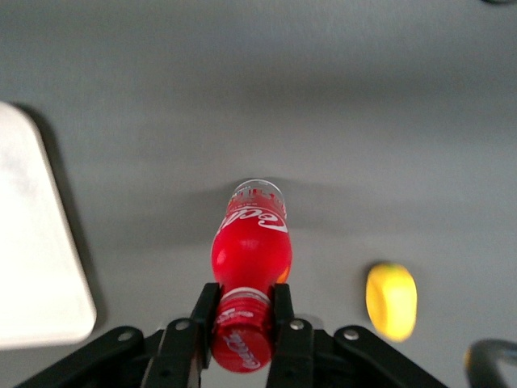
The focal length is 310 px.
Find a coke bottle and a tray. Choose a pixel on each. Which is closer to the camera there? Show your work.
Coke bottle: at (251, 243), depth ≈ 16.9 cm
Tray: at (33, 267), depth ≈ 33.4 cm
Compare the depths: 16.9 < 33.4
Closer: coke bottle
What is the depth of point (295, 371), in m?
0.08
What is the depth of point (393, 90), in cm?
28.4
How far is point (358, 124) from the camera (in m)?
0.29
